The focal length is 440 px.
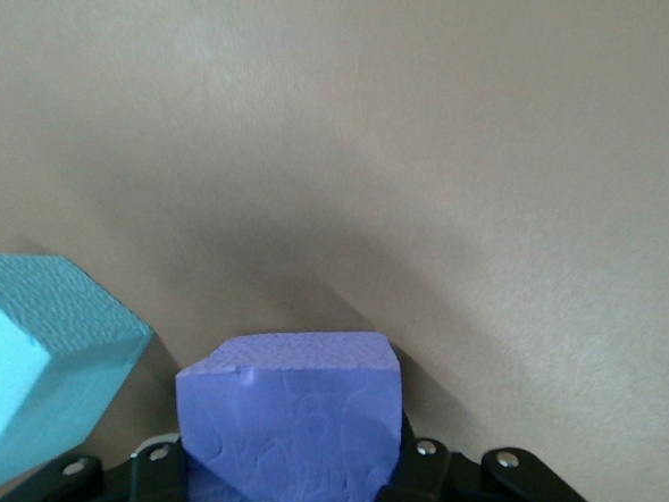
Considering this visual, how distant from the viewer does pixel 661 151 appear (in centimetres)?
15.7

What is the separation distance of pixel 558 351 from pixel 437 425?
52 millimetres

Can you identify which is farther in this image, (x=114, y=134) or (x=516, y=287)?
(x=114, y=134)

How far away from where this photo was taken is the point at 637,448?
0.15 meters

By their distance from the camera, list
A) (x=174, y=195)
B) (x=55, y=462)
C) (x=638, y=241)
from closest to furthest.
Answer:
(x=55, y=462), (x=638, y=241), (x=174, y=195)

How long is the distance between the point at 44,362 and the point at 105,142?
10.5cm

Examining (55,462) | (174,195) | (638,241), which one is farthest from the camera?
(174,195)

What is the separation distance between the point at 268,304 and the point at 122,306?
0.07 meters

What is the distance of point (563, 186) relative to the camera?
16.3cm

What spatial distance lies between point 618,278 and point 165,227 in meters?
0.18

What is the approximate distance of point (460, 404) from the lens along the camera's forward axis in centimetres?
16.6

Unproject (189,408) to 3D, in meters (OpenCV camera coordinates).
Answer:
(-0.036, 0.039, 0.110)

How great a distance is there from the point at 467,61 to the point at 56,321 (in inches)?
7.15

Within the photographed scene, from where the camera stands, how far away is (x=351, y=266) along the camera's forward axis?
0.18 metres

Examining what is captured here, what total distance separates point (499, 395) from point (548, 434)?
0.02 meters

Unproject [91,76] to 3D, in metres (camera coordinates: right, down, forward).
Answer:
(-0.112, -0.081, 0.201)

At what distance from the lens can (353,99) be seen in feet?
0.58

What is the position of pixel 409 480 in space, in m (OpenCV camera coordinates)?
(0.017, 0.052, 0.100)

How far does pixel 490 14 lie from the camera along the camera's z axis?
0.558 ft

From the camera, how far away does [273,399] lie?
108 millimetres

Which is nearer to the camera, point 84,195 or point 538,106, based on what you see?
point 538,106

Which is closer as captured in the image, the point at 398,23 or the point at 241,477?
the point at 241,477

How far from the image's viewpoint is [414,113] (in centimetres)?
17.4
